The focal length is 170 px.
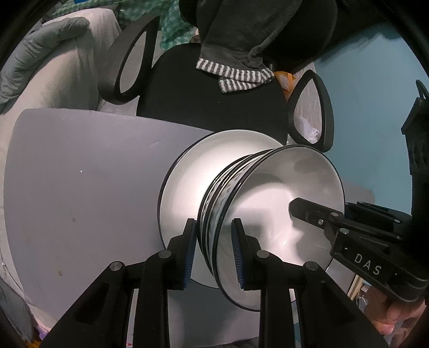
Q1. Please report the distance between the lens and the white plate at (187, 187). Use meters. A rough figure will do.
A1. Around 0.15 m

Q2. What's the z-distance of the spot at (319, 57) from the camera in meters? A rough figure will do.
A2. Around 0.60 m

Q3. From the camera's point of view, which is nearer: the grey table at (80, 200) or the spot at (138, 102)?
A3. The grey table at (80, 200)

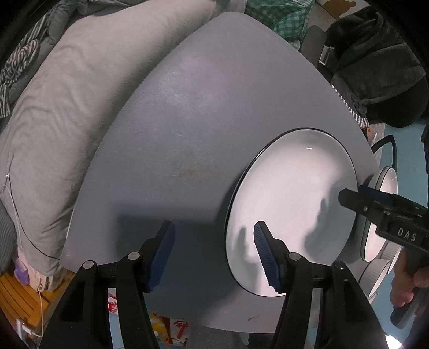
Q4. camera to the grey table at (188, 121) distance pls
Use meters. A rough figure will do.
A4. Around 0.13 m

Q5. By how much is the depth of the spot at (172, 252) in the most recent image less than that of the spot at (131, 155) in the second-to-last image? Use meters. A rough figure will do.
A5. 0.03 m

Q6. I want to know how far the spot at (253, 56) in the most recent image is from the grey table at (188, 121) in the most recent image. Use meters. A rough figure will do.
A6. Around 0.10 m

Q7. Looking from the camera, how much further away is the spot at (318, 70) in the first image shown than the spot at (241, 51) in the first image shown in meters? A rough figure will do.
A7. Around 0.22 m

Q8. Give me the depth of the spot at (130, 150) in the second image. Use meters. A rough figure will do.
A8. Around 0.13 m

